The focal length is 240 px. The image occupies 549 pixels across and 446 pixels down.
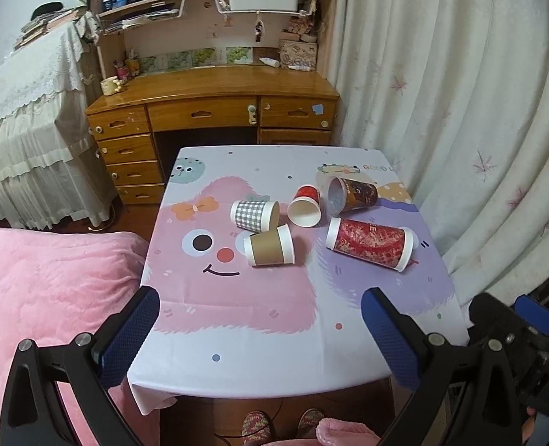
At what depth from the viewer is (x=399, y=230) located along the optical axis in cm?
44.7

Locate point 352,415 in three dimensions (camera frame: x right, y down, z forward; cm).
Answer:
(36.7, 87.7, 80.6)

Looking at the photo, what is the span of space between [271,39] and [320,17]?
0.37m

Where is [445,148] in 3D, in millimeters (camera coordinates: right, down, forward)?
(468, -197, 520)

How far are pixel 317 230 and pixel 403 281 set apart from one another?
0.743 ft

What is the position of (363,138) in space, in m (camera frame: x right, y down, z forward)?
(0.352, -0.325, 0.866)

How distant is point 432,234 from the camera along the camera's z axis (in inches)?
22.30

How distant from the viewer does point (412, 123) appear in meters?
0.61

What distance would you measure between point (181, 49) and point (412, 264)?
1.79m

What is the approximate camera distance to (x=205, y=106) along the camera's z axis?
3.347ft

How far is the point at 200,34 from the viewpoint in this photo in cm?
121.6

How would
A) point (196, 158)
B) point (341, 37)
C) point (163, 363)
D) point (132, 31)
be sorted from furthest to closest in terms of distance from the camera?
point (132, 31) > point (341, 37) > point (196, 158) > point (163, 363)

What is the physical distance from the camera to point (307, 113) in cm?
108.1

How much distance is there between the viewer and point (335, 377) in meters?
0.34

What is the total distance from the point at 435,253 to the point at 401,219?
5.27 inches

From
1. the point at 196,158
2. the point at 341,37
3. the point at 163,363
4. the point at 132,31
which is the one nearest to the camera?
the point at 163,363

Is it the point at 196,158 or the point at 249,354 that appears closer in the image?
the point at 249,354

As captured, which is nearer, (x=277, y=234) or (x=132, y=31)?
(x=277, y=234)

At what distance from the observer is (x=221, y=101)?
1.01m

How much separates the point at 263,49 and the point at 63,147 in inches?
55.74

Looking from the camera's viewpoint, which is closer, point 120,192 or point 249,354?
point 249,354

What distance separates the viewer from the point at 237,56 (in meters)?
1.36

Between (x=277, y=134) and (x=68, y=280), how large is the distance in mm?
1085
